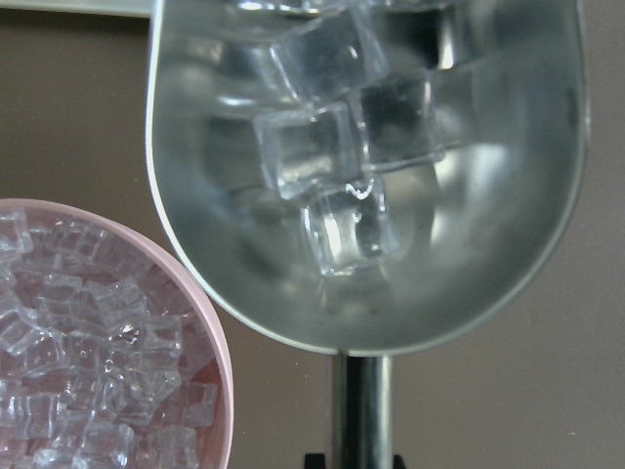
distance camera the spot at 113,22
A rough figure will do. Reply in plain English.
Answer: Along the camera's viewing axis, the spot at 113,22 is 30 centimeters out.
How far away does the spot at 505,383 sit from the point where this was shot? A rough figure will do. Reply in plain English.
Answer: The distance from the camera to the spot at 505,383 comes out to 30 centimeters.
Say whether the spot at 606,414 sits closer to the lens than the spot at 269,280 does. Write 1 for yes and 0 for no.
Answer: 0
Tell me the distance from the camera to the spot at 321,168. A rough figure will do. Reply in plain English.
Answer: The camera is separated from the spot at 321,168 by 16 centimeters.
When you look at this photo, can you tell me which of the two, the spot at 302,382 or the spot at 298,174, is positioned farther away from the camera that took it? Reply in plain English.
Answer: Between the spot at 302,382 and the spot at 298,174, the greater distance from the camera belongs to the spot at 302,382.
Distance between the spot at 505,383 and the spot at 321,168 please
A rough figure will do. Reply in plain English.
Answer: Between the spot at 505,383 and the spot at 321,168, the distance is 23 centimeters.
